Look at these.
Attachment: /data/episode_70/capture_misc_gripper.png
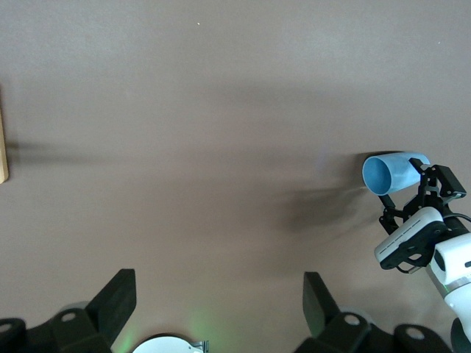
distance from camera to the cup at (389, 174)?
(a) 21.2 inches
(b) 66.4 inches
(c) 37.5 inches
(a) 21.2 inches
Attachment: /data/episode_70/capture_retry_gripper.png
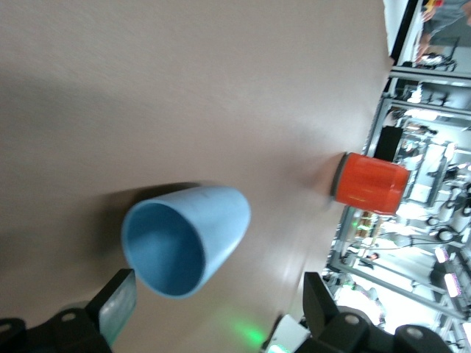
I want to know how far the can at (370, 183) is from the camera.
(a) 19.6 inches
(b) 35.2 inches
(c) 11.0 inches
(b) 35.2 inches
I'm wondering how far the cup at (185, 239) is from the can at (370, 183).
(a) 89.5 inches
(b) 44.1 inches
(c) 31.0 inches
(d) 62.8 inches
(c) 31.0 inches
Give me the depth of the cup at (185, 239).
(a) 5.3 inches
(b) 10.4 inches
(b) 10.4 inches
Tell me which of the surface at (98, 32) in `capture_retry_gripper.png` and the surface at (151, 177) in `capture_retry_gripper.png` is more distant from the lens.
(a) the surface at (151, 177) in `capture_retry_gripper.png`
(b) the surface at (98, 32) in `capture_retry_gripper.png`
(a) the surface at (151, 177) in `capture_retry_gripper.png`
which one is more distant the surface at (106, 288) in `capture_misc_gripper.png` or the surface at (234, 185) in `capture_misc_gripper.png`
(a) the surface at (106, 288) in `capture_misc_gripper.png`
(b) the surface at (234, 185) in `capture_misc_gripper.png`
(b) the surface at (234, 185) in `capture_misc_gripper.png`
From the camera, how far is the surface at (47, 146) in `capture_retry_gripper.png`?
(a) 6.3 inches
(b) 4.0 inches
(a) 6.3 inches
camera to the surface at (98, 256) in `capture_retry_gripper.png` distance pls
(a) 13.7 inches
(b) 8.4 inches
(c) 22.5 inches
(b) 8.4 inches
